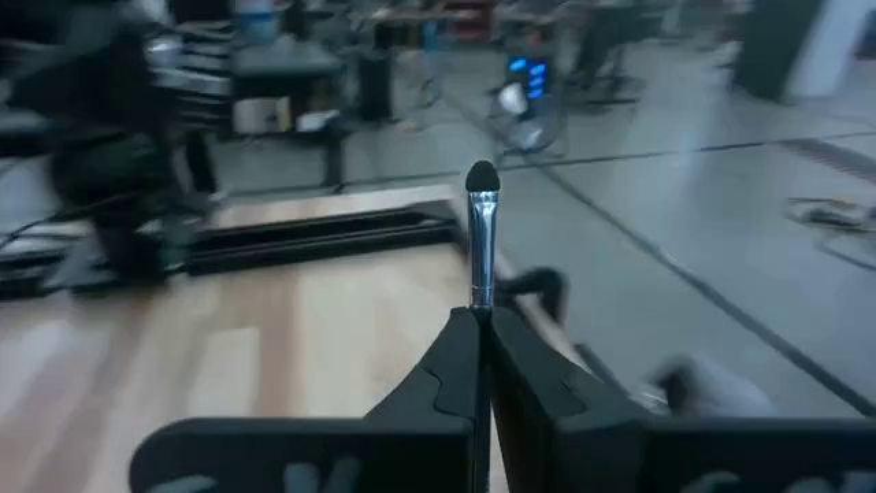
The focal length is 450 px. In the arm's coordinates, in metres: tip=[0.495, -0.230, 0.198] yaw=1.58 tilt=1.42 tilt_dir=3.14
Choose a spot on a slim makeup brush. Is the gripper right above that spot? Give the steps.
Slim makeup brush: at (481, 247)
Going straight down, the gripper lands at: (482, 323)
Offset right in the image ≈ -0.003 m
Offset up in the image ≈ -0.001 m
Image right, in the arm's axes = (cos(yaw), sin(yaw)) = (cos(1.58), sin(1.58)) = (-0.009, 1.000)
Image up, in the arm's axes = (-sin(yaw), cos(yaw)) = (-1.000, -0.009)
Move = offset right · image right + offset up · image up = -0.003 · (-0.009, 1.000) + (-0.001) · (-1.000, -0.009) = (0.001, -0.003) m
Goal = tip + move = (0.495, -0.230) + (0.001, -0.003) = (0.496, -0.233) m
Length of the move = √(0.001² + (-0.003)²) = 0.003 m
Lined up (within 0.02 m)? 0.003 < 0.02, so yes
